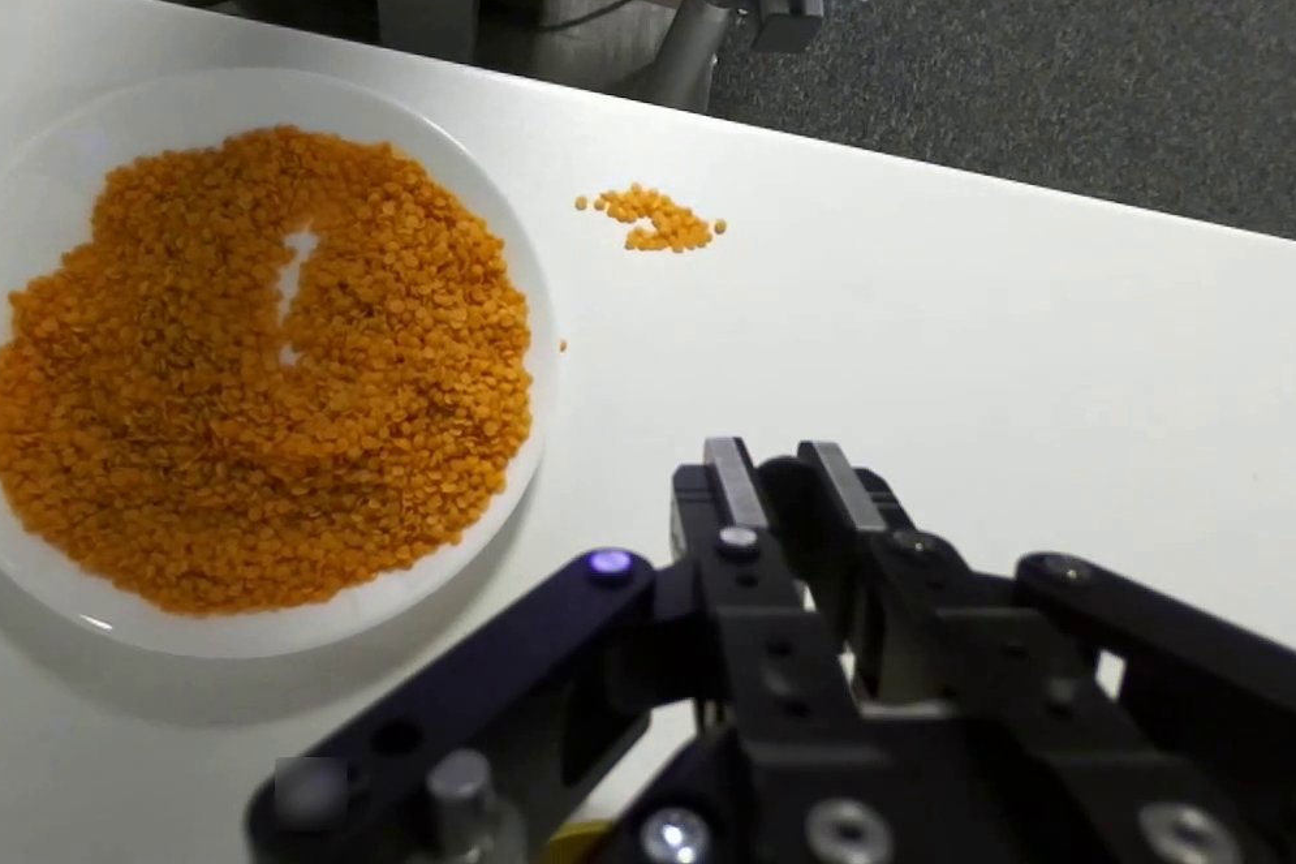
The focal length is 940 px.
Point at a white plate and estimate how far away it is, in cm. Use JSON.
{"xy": [175, 112], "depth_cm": 29.8}
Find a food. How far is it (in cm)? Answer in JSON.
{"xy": [244, 451], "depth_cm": 27.4}
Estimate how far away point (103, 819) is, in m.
0.268
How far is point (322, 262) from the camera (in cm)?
29.8
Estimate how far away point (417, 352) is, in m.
0.284
